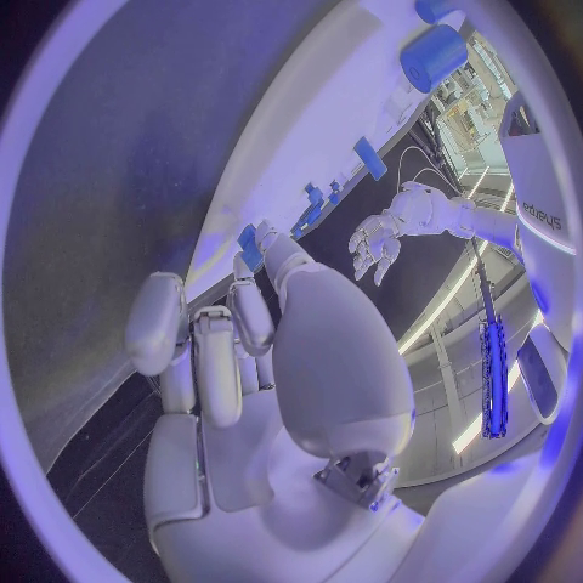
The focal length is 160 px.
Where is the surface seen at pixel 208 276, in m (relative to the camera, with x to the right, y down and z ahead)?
(-0.080, -0.012, 0.158)

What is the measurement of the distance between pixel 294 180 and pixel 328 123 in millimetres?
41

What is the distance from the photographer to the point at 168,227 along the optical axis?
7.0 cm

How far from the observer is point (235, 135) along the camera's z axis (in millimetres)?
60

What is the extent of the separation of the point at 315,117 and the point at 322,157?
0.05m

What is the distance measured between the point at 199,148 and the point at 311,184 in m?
0.11

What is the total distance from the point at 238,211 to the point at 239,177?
1.6cm

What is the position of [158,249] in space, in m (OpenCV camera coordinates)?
(-0.072, -0.019, 0.074)

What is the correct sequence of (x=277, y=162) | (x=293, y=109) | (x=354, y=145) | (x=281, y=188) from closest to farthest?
(x=293, y=109) → (x=277, y=162) → (x=281, y=188) → (x=354, y=145)

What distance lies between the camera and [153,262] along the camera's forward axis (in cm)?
7.8

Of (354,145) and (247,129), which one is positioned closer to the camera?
(247,129)

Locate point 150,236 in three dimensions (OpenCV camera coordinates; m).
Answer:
(-0.067, -0.022, 0.062)

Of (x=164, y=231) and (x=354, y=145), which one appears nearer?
(x=164, y=231)

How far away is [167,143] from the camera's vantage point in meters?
0.04

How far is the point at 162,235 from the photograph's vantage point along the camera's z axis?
0.229 ft

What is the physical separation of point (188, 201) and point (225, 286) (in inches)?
8.25

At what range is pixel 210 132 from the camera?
0.05m

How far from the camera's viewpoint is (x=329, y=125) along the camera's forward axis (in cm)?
7.2

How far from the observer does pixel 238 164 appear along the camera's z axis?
0.228 ft

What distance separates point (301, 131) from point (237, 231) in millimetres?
83

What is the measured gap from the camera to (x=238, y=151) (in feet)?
0.22

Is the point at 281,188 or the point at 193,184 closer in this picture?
the point at 193,184

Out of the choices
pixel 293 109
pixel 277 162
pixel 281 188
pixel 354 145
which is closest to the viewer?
pixel 293 109
